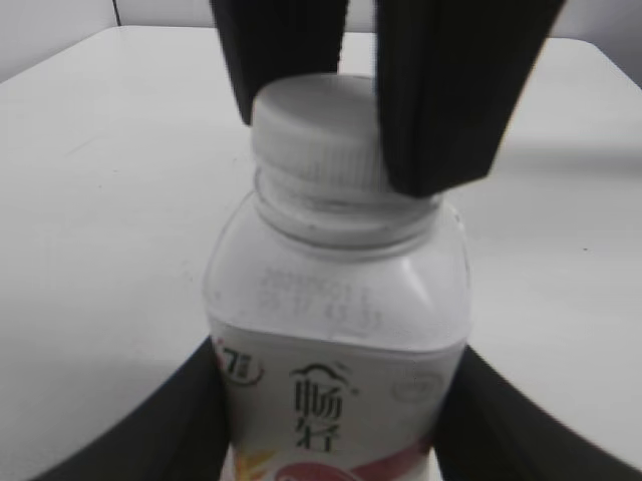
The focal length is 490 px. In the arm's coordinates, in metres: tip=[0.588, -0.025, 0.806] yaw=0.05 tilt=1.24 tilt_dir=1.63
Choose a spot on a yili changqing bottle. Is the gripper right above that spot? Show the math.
Yili changqing bottle: pixel (336, 332)
Spot straight below the gripper: (332, 369)
Error right in the picture ≈ 0.001 m
Error up in the picture ≈ -0.014 m (measured in the arm's xy plane; from this camera angle, the point appears above the landing spot)
Picture right, in the arm's axes = (cos(yaw), sin(yaw)) = (cos(0.05), sin(0.05)) = (0.999, 0.050)
Picture up, in the arm's axes = (-sin(yaw), cos(yaw)) = (-0.050, 0.999)
Move = error right × picture right + error up × picture up = 0.001 × (0.999, 0.050) + (-0.014) × (-0.050, 0.999) = (0.002, -0.014) m
Target = tip + move = (0.588, -0.025) + (0.002, -0.014) = (0.590, -0.039) m
Distance to move = √(0.002² + (-0.014)²) = 0.014 m
Lined up (within 0.02 m)? 0.014 < 0.02, so yes
